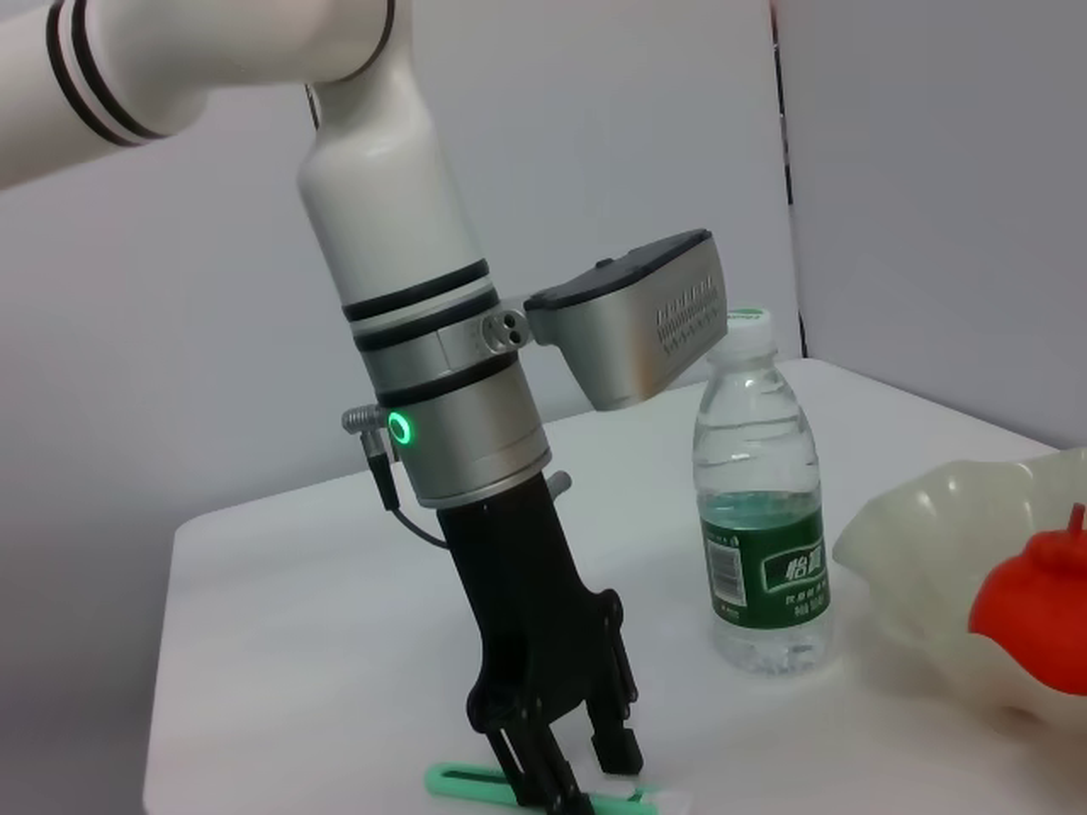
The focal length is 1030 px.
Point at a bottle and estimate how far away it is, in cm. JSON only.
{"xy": [756, 462], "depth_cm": 47.9}
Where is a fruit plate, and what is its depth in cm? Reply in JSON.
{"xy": [926, 542], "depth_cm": 54.9}
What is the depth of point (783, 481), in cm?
47.9
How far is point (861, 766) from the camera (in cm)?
44.0
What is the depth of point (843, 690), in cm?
49.2
